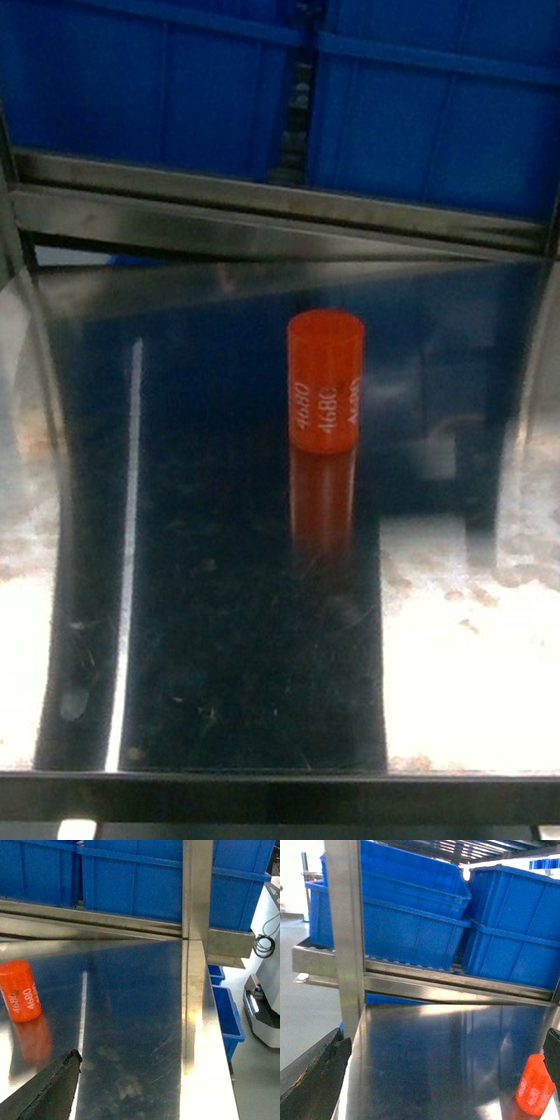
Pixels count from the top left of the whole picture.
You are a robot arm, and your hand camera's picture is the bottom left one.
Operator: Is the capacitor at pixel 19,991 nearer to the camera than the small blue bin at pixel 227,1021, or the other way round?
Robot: the capacitor
